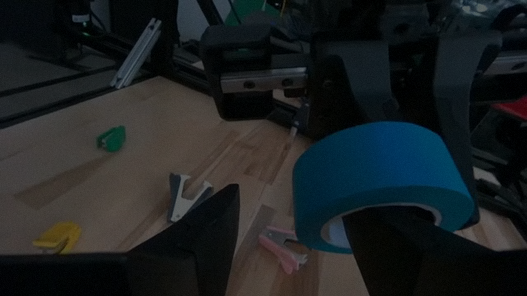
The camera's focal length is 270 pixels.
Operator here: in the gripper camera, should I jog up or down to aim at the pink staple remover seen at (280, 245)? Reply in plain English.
In the wrist camera image, pointing straight at the pink staple remover seen at (280, 245) requires the gripper to move down.
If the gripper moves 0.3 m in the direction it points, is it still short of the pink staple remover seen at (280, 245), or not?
No
